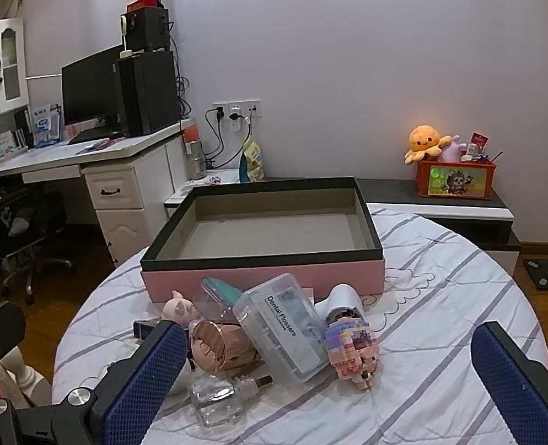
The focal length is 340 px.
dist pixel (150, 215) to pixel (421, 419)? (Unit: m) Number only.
1.336
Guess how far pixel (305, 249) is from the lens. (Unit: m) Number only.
0.465
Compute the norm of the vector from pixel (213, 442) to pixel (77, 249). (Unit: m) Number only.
2.274
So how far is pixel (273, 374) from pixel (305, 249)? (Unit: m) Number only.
0.212
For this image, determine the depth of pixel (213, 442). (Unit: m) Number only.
0.224
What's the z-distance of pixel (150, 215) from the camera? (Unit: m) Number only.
1.375
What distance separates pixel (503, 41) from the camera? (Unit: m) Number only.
1.091
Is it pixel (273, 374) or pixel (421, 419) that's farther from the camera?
pixel (273, 374)
